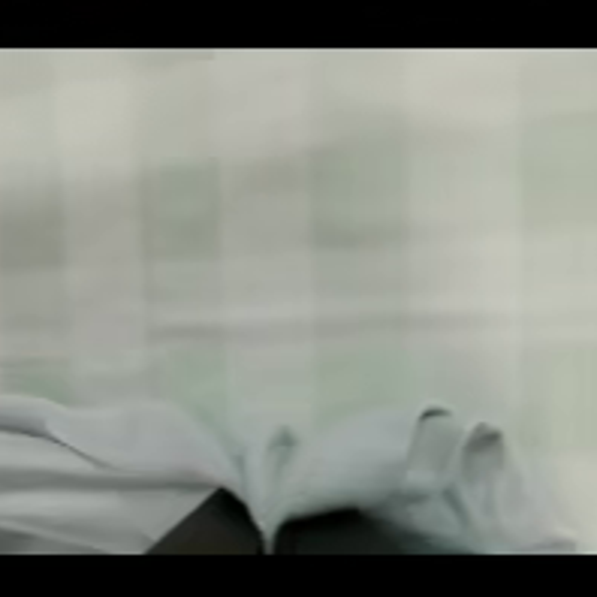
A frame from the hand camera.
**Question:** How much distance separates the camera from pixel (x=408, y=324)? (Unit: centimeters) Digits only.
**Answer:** 26.8

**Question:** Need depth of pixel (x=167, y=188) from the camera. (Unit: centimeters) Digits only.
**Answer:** 29.8

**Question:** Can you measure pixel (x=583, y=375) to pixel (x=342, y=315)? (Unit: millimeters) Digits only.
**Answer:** 90

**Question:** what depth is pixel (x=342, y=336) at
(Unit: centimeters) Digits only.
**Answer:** 27.6

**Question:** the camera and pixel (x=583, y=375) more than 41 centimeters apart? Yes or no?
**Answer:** No.

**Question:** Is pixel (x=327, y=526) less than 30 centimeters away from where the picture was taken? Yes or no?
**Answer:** Yes.

